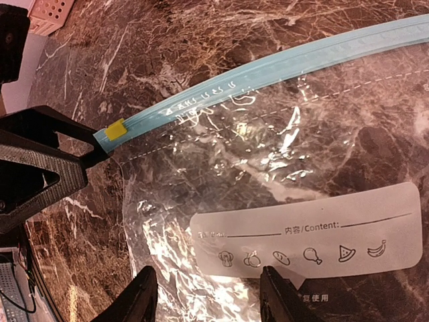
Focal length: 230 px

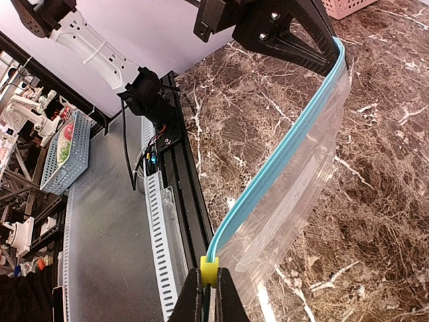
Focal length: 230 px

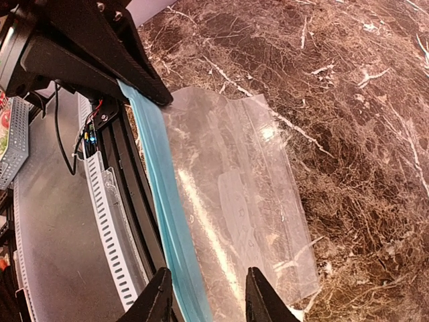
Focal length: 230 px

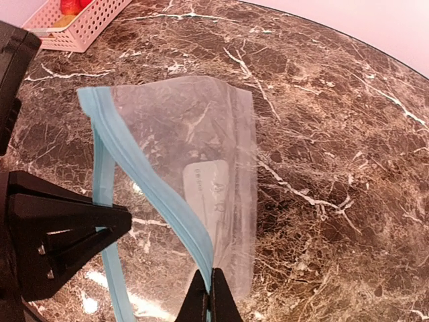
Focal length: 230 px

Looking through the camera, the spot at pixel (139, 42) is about 15.5 inches away.
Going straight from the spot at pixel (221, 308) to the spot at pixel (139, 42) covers 17.8 inches.
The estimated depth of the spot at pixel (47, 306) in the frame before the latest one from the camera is 14.2 inches.
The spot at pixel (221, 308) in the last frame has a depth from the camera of 2.5 inches.
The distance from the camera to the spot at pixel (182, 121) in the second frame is 20.6 inches.
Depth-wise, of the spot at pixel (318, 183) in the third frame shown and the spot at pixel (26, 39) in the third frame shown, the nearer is the spot at pixel (26, 39) in the third frame shown.
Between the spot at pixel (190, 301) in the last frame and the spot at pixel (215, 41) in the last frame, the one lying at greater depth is the spot at pixel (215, 41) in the last frame.
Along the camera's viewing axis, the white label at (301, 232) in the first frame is 3.5 inches out.
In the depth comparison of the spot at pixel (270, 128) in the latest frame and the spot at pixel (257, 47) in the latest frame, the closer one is the spot at pixel (270, 128) in the latest frame.
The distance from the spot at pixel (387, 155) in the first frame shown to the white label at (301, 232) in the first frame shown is 1.9 inches.
